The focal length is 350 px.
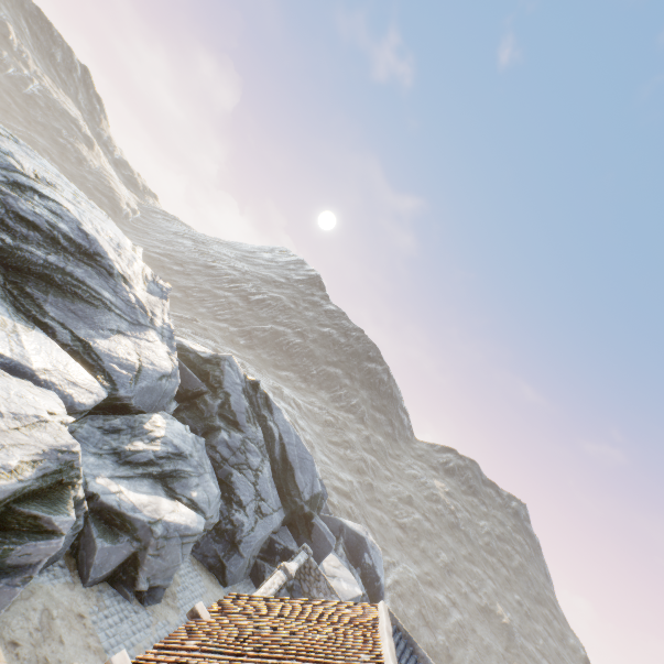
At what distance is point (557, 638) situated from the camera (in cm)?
7962

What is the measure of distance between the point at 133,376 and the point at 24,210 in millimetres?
7291

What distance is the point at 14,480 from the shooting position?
648 centimetres

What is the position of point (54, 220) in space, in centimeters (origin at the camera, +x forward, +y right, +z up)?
(1387, -1121, 446)

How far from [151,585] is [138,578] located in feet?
2.58

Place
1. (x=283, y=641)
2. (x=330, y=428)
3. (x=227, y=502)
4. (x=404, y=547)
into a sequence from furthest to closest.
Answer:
(x=330, y=428), (x=404, y=547), (x=227, y=502), (x=283, y=641)

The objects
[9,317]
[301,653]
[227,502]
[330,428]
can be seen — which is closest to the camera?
[301,653]

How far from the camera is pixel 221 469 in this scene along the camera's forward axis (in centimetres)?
1851

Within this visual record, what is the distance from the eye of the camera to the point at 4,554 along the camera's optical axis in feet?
21.9

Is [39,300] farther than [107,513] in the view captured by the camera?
Yes

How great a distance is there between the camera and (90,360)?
41.9 ft

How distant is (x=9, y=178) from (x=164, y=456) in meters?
12.4

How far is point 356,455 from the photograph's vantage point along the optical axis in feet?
235

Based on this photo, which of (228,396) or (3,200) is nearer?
(3,200)

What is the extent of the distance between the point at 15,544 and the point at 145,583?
611 centimetres

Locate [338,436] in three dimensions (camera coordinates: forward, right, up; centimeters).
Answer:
(7391, 120, -2188)

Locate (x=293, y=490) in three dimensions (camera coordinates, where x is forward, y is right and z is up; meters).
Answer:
(23.04, -2.56, -10.33)

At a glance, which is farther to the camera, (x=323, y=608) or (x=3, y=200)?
(x=3, y=200)

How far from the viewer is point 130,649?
9918 millimetres

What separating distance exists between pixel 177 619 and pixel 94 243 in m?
15.2

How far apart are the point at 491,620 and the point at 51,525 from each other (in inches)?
3052

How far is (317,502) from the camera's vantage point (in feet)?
85.2

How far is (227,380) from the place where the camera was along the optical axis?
2272cm
